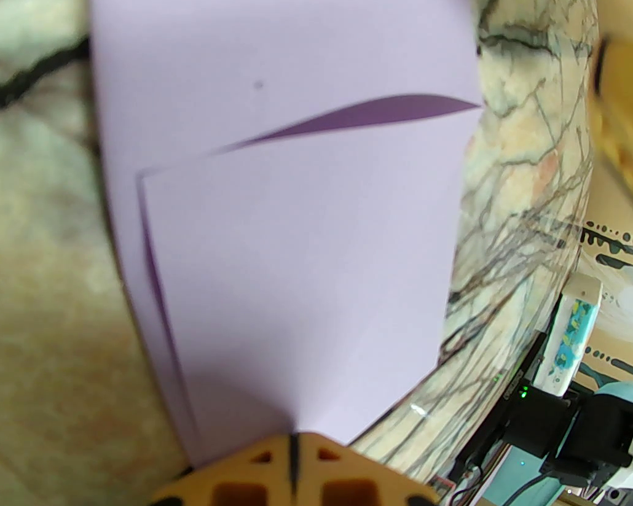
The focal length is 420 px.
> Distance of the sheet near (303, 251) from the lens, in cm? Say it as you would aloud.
seven centimetres
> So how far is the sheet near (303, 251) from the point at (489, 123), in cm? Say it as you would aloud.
nine centimetres
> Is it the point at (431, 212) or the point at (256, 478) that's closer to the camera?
the point at (256, 478)
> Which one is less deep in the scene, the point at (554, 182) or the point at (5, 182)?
the point at (5, 182)
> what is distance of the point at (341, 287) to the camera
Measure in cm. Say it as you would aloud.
eight centimetres
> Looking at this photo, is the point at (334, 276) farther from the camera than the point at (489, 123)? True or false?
false
